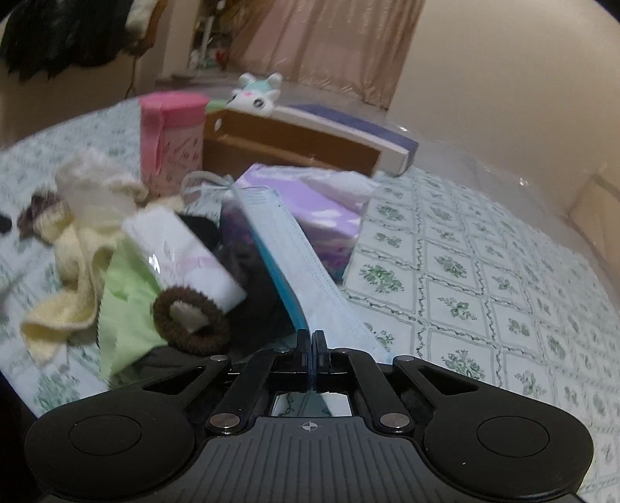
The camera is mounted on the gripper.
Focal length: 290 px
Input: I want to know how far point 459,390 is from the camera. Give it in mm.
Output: I'd say 68 millimeters.
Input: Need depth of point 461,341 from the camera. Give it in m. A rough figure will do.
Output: That's 0.27 meters.
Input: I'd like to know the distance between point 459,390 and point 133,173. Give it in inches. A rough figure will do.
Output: I'd say 19 inches.
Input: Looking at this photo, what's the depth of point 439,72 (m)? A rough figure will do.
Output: The camera is 1.06 meters from point 439,72.
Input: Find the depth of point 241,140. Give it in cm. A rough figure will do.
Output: 56 centimeters, roughly.
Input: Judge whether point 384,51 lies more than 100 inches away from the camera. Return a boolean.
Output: False
